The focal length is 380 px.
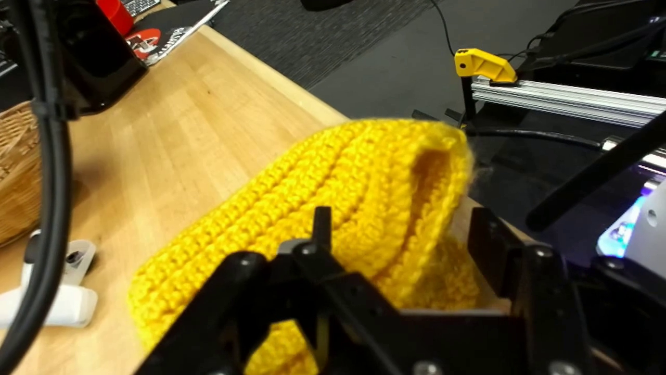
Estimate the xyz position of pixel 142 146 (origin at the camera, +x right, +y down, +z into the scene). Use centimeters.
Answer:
(-21.4, -4.7, 42.8)

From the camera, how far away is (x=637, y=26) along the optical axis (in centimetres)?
46.5

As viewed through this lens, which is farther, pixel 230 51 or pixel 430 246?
pixel 230 51

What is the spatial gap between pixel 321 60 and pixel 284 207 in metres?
2.69

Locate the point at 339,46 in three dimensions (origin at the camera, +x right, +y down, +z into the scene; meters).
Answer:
(0.044, -1.025, 2.773)

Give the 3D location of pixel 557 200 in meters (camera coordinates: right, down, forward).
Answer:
(0.093, 0.005, 0.159)

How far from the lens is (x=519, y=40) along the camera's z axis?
6.666 feet

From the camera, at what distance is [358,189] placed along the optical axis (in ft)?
0.60

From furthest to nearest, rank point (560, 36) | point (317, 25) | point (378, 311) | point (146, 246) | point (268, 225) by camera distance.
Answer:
point (317, 25), point (560, 36), point (146, 246), point (268, 225), point (378, 311)

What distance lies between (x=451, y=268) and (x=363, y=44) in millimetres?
2706

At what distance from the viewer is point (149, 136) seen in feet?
1.45

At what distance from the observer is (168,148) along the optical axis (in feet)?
1.32

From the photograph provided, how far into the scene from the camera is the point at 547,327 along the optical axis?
3.20 inches

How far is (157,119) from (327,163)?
1.120ft

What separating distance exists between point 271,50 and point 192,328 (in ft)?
10.92

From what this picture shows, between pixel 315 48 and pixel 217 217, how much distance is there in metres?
2.90

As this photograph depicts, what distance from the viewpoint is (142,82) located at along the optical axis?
0.58 meters

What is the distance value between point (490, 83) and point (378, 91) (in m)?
1.73

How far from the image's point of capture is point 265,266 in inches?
4.49

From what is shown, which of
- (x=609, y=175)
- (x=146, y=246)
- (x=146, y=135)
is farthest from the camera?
(x=146, y=135)

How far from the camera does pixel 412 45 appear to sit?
2.42 meters

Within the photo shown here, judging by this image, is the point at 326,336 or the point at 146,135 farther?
the point at 146,135

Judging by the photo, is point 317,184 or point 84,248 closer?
point 317,184
